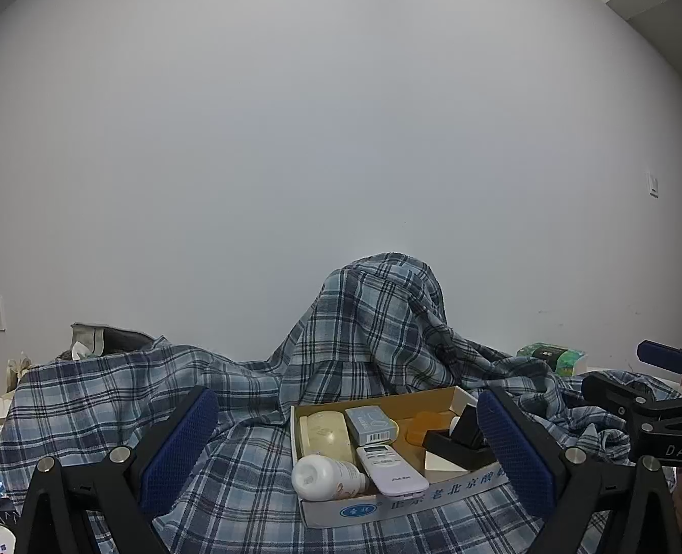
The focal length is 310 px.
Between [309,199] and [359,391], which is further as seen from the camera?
[309,199]

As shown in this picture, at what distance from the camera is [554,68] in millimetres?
602

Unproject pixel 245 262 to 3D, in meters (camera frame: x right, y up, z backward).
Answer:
(-0.166, 0.026, -0.529)

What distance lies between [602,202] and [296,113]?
0.835 meters

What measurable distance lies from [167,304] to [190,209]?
178 millimetres

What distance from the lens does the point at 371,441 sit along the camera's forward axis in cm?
32.4

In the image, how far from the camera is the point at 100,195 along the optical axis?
477 mm

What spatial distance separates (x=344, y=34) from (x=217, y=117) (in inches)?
12.70

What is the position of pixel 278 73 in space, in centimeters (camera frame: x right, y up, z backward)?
(-12.4, 40.4, -51.5)

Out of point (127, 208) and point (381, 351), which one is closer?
point (381, 351)

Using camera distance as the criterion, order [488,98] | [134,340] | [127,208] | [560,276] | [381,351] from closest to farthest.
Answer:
[381,351] < [134,340] < [127,208] < [488,98] < [560,276]

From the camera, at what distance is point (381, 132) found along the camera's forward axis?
21.63 inches

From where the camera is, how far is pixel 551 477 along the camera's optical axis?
0.173ft

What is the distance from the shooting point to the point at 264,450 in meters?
0.308

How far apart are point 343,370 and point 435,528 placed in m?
0.236

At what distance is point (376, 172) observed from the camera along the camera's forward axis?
55.2 centimetres

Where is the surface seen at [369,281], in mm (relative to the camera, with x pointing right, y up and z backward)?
(38, -5, -418)

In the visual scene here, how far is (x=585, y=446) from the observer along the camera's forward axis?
23.5cm

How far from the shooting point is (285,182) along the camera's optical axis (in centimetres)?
53.2

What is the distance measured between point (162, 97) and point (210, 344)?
507 millimetres

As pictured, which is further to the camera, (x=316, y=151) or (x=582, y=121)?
(x=582, y=121)

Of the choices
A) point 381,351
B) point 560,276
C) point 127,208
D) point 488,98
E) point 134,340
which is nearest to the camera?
point 381,351

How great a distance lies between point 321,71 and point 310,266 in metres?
0.392
